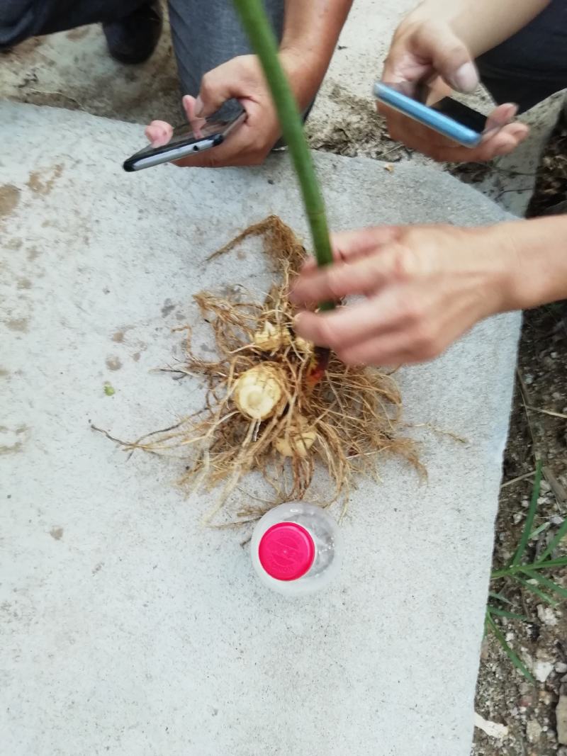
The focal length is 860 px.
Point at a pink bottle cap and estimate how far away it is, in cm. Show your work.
Position in the image: (286, 551)
Edges: (285, 579), (288, 522)
Size in the image = √((288 − 285)² + (579 − 522)²) = 57 px
True size ≈ 3.4 cm
Distance from the camera = focal length × true size ÷ size in the image = 860 × 3.4 ÷ 57 = 51.3 cm
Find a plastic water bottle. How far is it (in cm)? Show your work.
Position in the image: (296, 549)
Edges: (286, 595), (306, 504)
Size in the image = √((306 − 286)² + (595 − 504)²) = 93 px
True size ≈ 5.7 cm
Distance from the camera = focal length × true size ÷ size in the image = 860 × 5.7 ÷ 93 = 52.7 cm
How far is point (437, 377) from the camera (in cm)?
58.3
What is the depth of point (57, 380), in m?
0.559
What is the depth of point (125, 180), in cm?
59.6
